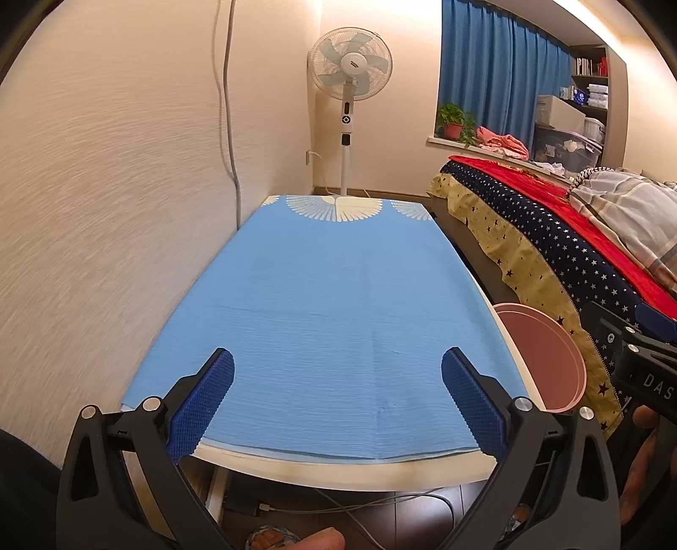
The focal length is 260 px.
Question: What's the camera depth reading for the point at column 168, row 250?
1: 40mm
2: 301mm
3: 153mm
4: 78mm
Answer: 2

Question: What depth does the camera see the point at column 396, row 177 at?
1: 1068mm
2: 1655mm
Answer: 2

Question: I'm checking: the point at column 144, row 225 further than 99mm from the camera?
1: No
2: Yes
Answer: 2

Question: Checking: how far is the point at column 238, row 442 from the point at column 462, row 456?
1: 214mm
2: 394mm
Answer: 1

